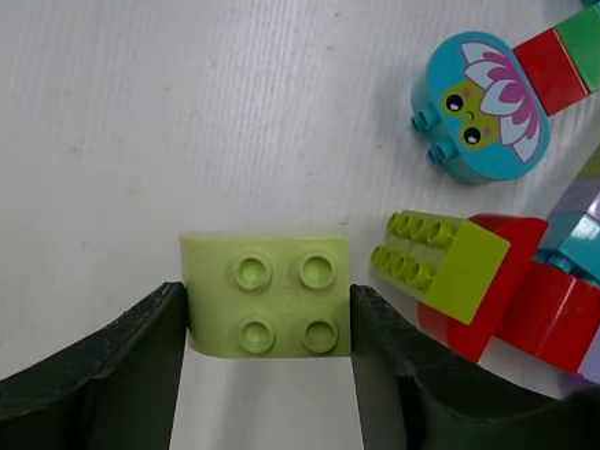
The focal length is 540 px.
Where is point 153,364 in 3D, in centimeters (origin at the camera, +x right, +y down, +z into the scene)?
(-3.0, 2.8, 10.7)

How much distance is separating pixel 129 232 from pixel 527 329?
0.581ft

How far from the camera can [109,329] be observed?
108 millimetres

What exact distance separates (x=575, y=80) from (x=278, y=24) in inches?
5.16

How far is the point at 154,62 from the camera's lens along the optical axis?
253 millimetres

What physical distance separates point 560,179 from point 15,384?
242 millimetres

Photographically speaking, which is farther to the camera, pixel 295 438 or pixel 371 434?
pixel 295 438

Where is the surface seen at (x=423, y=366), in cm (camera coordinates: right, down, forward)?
(2.0, 2.3, 8.7)

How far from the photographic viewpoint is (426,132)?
9.49 inches

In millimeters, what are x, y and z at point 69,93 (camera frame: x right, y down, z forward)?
(-110, -62, 253)

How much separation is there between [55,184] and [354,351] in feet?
0.608

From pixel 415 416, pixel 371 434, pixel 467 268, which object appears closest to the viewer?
pixel 415 416

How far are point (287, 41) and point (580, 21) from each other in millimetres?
123

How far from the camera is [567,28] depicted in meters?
0.221

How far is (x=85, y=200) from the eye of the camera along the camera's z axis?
0.253 meters

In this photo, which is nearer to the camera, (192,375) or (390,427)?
(390,427)

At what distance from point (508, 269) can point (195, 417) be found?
158mm

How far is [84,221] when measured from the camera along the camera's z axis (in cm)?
25.3

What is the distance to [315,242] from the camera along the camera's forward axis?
0.138m

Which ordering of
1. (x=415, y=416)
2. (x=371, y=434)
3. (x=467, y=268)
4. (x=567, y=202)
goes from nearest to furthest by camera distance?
1. (x=415, y=416)
2. (x=371, y=434)
3. (x=467, y=268)
4. (x=567, y=202)

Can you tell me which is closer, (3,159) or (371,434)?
(371,434)

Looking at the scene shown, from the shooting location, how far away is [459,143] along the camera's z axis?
22.1cm

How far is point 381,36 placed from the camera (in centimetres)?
25.2
